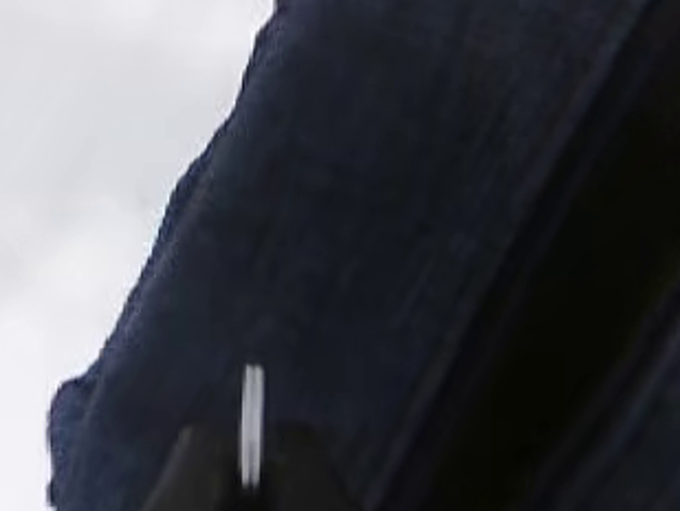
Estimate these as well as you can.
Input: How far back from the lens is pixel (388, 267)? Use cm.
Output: 18.1 centimetres.
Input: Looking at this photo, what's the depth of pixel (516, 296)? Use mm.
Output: 176 millimetres.
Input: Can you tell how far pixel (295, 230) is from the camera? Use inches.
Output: 7.2 inches.
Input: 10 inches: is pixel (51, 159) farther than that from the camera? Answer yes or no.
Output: Yes.
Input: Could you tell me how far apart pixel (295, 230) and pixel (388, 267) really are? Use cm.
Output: 1.7 centimetres.
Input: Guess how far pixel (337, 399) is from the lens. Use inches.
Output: 7.1 inches.
